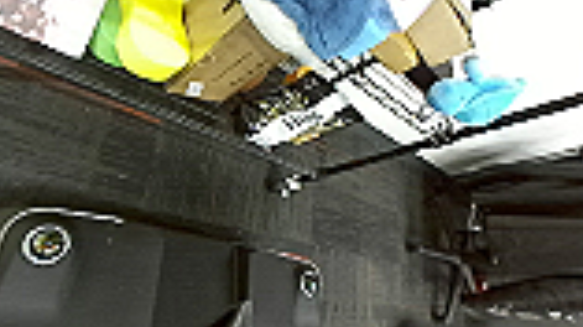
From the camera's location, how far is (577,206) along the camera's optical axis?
4.099 ft

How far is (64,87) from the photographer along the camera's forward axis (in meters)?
0.790

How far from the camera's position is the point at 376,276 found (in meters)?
1.450

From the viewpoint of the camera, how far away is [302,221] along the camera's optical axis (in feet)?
4.023

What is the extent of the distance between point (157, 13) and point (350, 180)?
1.071 meters

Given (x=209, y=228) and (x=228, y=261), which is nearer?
(x=228, y=261)

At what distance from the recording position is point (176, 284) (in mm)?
616

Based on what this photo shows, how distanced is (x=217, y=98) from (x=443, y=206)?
167.6 centimetres

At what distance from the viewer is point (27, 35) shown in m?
0.561

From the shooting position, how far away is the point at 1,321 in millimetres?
414

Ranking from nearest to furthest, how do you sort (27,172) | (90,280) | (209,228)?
1. (90,280)
2. (27,172)
3. (209,228)

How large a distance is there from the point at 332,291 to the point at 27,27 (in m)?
1.153

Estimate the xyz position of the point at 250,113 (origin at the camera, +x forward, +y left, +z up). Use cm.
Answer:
(80.7, 9.8, 12.0)

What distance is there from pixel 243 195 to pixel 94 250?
586 mm

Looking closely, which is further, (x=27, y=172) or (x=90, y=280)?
(x=27, y=172)

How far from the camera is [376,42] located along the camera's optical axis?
0.522m

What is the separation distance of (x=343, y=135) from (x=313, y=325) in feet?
3.095

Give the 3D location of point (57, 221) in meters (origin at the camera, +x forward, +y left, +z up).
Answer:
(0.493, 0.349, -0.086)

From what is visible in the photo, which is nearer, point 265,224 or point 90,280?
point 90,280

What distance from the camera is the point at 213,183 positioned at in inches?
39.86

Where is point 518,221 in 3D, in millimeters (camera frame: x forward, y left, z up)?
(1330, -918, -234)

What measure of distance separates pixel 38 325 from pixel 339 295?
102.3 cm

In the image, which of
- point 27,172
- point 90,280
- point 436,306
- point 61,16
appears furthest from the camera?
point 436,306
